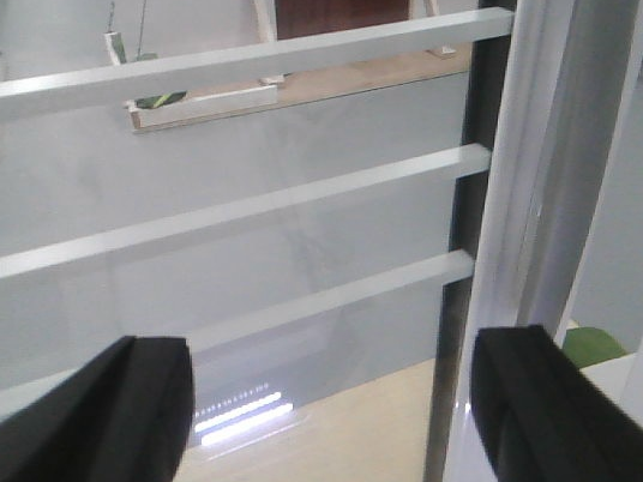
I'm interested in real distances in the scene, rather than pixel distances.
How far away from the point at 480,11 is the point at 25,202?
0.206m

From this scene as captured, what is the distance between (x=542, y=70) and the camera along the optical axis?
271 millimetres

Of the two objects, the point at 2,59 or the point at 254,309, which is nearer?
the point at 2,59

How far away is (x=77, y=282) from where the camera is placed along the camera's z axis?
25.5cm

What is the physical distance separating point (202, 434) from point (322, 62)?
21.9 centimetres

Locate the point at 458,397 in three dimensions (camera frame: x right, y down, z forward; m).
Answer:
(0.092, 0.105, 0.401)

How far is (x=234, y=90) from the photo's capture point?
0.784 ft

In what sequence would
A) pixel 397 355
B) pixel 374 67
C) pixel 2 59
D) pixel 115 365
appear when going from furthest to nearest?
1. pixel 397 355
2. pixel 374 67
3. pixel 2 59
4. pixel 115 365

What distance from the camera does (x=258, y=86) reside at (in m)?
0.244

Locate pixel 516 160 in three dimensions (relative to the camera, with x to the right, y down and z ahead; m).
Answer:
(0.098, -0.041, 0.296)

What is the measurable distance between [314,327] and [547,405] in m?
0.230

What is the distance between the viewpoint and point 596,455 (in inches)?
3.30

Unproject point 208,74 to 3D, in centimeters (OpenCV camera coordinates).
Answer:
(-4.6, -6.7, 23.8)

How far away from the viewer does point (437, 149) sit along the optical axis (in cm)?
28.2

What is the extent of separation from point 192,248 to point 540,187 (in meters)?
0.188

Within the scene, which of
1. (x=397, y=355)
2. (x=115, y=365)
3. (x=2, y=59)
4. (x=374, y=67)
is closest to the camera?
(x=115, y=365)

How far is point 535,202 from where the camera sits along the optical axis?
1.058ft

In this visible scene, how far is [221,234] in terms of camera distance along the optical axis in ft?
0.849

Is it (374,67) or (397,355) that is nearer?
(374,67)

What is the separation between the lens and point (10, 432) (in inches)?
3.43

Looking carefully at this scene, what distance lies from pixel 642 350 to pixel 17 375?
21.26 inches

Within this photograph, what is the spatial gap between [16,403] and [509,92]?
26.0 cm
